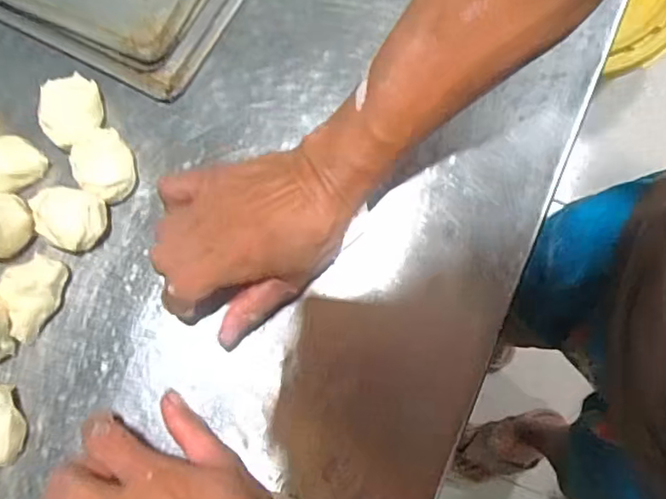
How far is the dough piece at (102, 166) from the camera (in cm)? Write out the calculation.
Opposite edges: (82, 138), (124, 199)
Real span ≈ 5.3 cm
Apparent span = √((124 − 82)² + (199 − 138)²) = 74 px
Focal length ≈ 570 px
Distance = focal length × real span / apparent span = 570 × 5.3 / 74 = 40.8 cm
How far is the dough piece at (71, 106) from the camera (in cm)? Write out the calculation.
Opposite edges: (68, 76), (68, 149)
Real span ≈ 5.4 cm
Apparent span = 149 − 76 = 73 px
Distance = focal length × real span / apparent span = 570 × 5.4 / 73 = 42.2 cm
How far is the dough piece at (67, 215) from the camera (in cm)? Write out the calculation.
Opposite edges: (33, 219), (108, 219)
Real span ≈ 5.2 cm
Apparent span = 108 − 33 = 75 px
Distance = focal length × real span / apparent span = 570 × 5.2 / 75 = 39.5 cm
